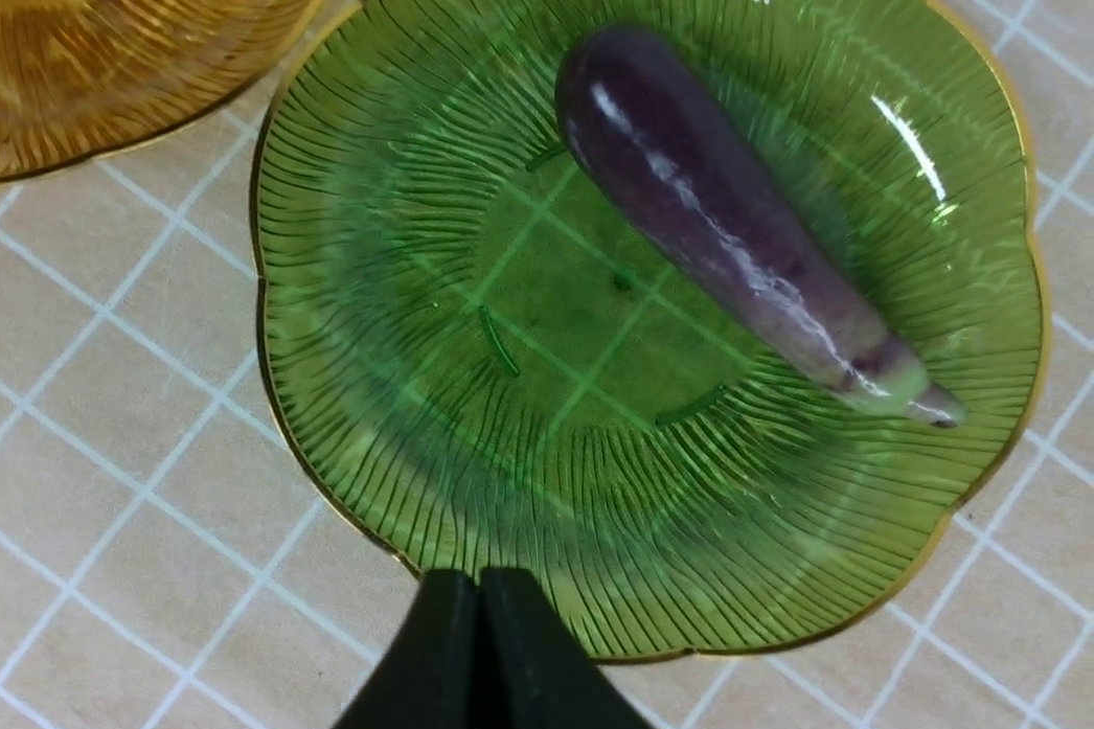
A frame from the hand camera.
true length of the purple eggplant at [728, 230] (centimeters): 14.5
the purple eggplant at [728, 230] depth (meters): 0.292
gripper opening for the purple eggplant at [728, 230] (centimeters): 3.6
